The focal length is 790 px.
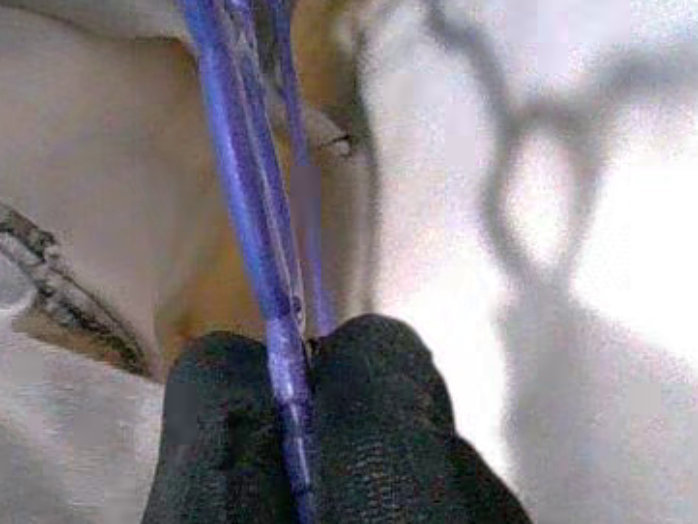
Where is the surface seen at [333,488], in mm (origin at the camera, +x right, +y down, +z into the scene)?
(-1, 19, 64)

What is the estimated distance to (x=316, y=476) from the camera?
2.67 inches

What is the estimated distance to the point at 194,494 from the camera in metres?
0.06

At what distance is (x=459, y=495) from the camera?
64mm

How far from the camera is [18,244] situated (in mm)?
196

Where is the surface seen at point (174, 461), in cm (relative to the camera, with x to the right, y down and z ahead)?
(-1.6, 1.8, 6.9)

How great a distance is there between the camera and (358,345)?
0.266ft

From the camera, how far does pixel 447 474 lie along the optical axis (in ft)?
0.21

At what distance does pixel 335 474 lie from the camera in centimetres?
6.5

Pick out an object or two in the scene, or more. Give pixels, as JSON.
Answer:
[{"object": "purple hanger", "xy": [240, 147]}]

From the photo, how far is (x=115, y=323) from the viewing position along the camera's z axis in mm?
221
